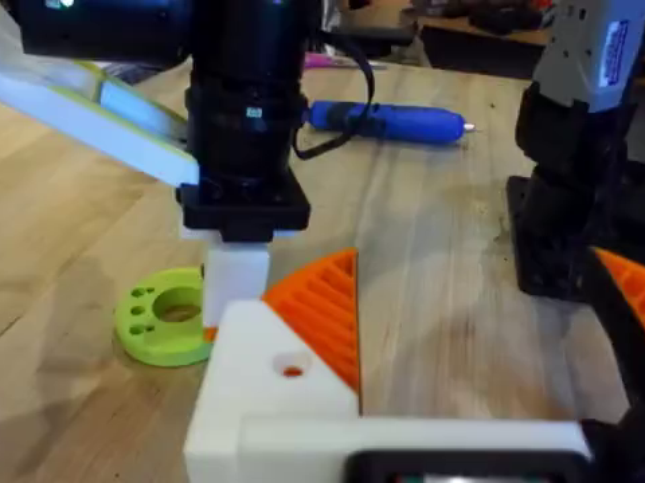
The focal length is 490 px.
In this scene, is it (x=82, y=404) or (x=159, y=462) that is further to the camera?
(x=82, y=404)

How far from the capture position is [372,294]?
0.41 metres

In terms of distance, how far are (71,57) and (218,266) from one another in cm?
11.8

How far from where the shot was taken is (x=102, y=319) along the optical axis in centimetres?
38.4

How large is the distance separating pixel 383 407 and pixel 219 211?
175 millimetres

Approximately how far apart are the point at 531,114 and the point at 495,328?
18.2 centimetres

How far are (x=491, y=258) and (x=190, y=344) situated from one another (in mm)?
283

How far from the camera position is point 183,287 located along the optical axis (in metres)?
0.39

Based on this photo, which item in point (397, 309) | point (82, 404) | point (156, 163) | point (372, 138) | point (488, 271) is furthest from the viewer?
point (372, 138)

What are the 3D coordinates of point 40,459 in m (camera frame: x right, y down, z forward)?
(-0.163, 0.127, 0.294)

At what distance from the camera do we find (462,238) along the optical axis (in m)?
0.48

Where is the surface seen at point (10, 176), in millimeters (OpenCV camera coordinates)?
(-332, -69, 546)

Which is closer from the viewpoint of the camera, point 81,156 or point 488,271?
point 488,271

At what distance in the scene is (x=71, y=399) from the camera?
328mm

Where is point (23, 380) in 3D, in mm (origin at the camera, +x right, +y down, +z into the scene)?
(-198, 93, 339)

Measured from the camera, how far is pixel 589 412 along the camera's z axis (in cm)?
32.5

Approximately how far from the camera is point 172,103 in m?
0.72

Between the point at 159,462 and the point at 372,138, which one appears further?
the point at 372,138

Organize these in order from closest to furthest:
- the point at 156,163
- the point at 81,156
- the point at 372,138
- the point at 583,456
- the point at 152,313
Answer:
the point at 583,456
the point at 156,163
the point at 152,313
the point at 81,156
the point at 372,138

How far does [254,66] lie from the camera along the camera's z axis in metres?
0.23

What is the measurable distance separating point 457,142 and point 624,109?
30.8cm

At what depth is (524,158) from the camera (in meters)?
0.63

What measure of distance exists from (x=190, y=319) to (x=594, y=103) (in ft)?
1.14
